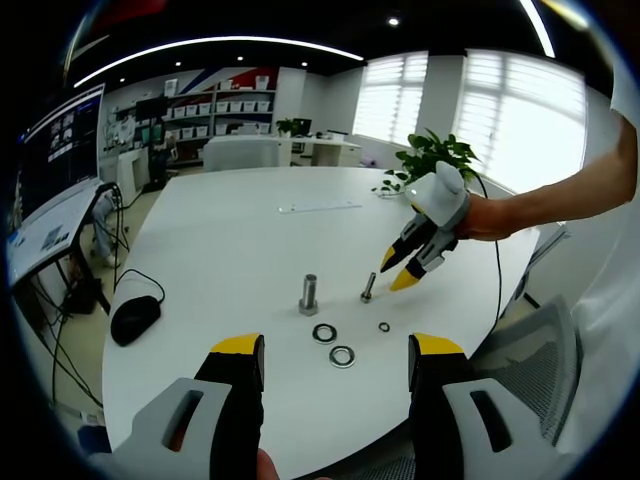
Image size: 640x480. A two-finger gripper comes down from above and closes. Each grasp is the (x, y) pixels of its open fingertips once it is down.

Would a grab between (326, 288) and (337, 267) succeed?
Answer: No

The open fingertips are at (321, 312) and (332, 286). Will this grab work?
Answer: No

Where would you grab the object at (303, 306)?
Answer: [[292, 300], [324, 285]]

